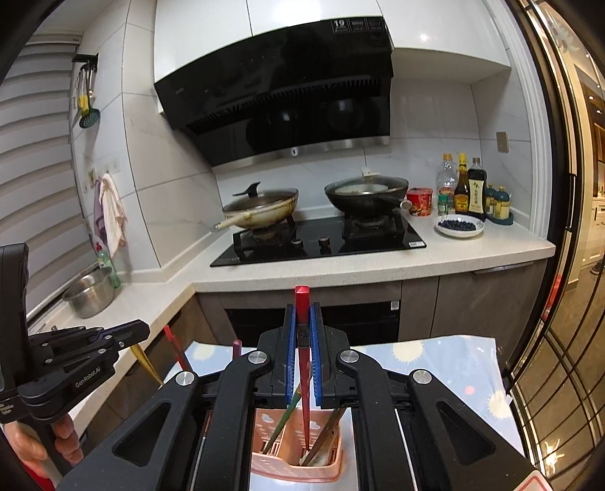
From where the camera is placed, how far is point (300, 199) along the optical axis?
116.9 centimetres

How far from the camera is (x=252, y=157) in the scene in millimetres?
1045

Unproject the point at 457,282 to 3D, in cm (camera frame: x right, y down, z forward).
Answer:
(46.4, 8.7, 59.8)

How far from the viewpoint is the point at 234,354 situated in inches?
7.77

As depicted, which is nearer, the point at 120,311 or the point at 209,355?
the point at 209,355

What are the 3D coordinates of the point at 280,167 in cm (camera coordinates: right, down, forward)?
(-11.6, -42.8, 111.0)

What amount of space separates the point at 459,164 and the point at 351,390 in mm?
1085

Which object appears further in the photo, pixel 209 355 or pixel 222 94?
pixel 222 94

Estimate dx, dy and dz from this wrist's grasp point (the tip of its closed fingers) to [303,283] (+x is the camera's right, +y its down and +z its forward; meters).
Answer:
(-0.004, 0.046, 0.534)

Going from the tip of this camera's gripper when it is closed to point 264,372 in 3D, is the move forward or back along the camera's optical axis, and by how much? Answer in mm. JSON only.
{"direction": "back", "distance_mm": 57}

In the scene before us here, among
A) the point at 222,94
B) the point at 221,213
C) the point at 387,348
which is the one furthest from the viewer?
the point at 221,213

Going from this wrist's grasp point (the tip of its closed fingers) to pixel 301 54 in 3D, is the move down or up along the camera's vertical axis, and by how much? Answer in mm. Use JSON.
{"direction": "up", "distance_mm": 692}

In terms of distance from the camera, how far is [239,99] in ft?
2.294

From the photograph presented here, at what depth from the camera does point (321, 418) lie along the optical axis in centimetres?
20.9

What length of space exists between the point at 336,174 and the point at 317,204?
0.589 ft

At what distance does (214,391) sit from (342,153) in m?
1.125

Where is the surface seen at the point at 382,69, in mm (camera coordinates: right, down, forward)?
(263, -618, 569)

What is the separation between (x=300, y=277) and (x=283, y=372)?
587 mm

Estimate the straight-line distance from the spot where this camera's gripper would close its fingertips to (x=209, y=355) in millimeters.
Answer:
456

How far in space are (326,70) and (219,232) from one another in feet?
3.013

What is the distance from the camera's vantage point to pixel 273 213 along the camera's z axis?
2.767 ft

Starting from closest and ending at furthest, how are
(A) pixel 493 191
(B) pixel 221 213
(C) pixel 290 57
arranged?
(C) pixel 290 57, (A) pixel 493 191, (B) pixel 221 213

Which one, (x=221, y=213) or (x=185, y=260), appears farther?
(x=221, y=213)

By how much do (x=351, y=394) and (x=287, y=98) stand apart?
37.41 inches

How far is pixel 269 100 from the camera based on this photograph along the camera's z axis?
0.752m

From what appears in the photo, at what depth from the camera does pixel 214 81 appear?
63.7 centimetres

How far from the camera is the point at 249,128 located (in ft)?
2.994
